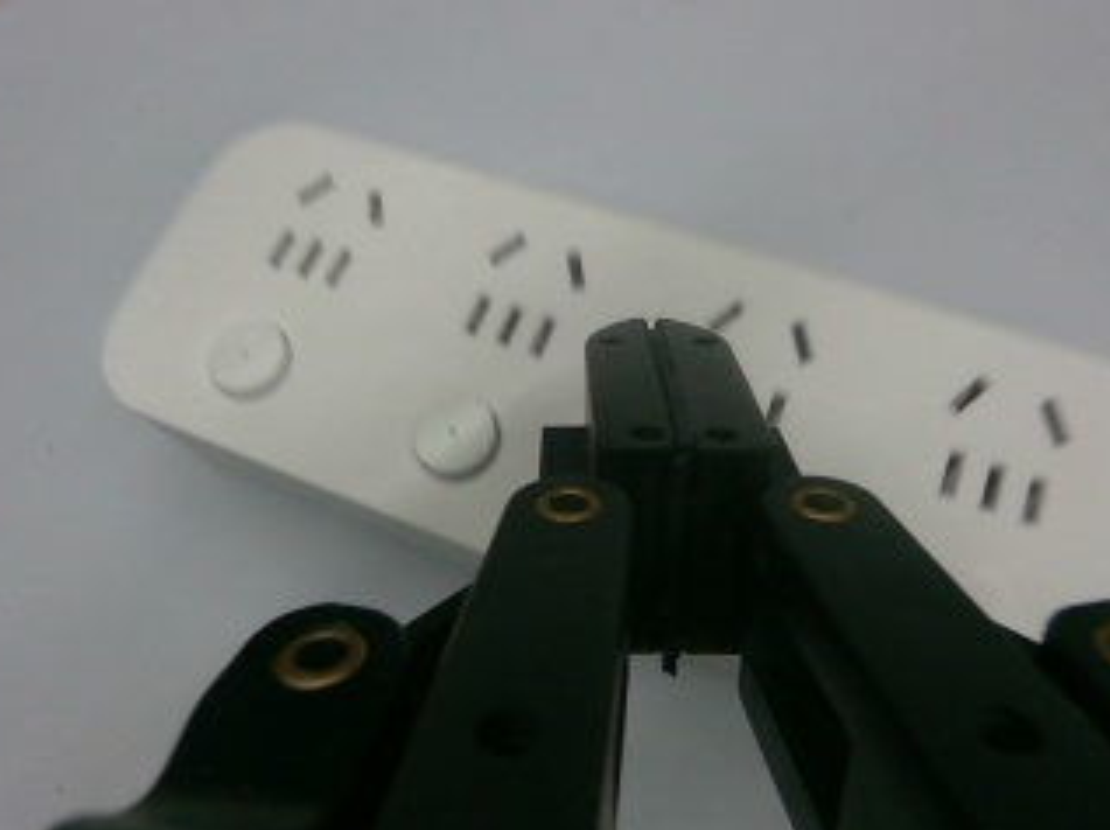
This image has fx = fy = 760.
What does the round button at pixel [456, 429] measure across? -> 14 mm
